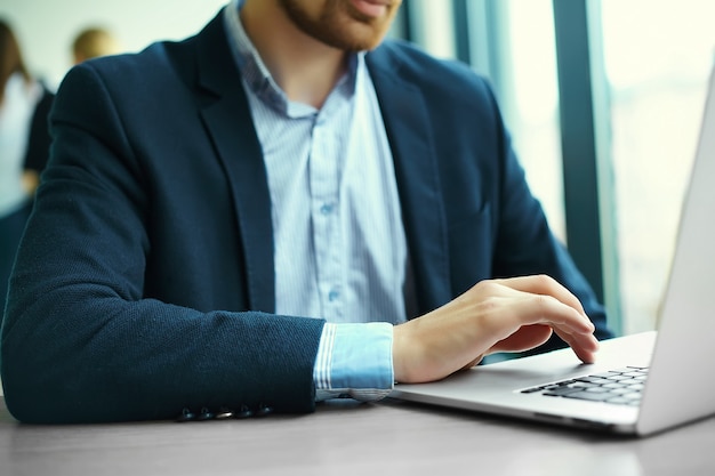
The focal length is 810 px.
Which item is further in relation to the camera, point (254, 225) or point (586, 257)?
point (586, 257)

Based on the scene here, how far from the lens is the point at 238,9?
146 centimetres

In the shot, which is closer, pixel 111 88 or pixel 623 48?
pixel 111 88

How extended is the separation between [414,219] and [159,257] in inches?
16.4

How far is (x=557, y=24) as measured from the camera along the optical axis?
7.17 feet

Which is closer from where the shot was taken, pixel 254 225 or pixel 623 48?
pixel 254 225

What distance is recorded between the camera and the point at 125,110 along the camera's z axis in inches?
47.1

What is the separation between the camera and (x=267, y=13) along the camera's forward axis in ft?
4.74

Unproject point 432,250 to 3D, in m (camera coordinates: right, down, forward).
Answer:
(0.12, 0.02, 1.34)

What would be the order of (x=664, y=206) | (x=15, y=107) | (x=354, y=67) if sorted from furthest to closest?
(x=15, y=107) > (x=664, y=206) > (x=354, y=67)

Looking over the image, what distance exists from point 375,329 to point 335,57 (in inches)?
30.2

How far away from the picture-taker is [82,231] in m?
1.01

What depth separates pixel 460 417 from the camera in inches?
27.4

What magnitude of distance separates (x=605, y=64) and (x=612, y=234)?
0.45 m

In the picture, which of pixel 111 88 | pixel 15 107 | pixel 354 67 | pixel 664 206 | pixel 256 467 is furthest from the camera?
pixel 15 107

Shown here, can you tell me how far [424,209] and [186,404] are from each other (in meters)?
0.68

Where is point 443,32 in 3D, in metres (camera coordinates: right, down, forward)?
(0.33, -0.78, 3.11)

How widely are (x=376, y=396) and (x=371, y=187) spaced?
2.13 ft

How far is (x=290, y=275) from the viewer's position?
1.32 meters

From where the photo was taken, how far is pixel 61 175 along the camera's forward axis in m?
1.10

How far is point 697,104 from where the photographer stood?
73.6 inches

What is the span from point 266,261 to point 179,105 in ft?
0.92

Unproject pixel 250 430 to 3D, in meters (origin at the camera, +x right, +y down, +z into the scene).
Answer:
(-0.09, 0.17, 0.70)
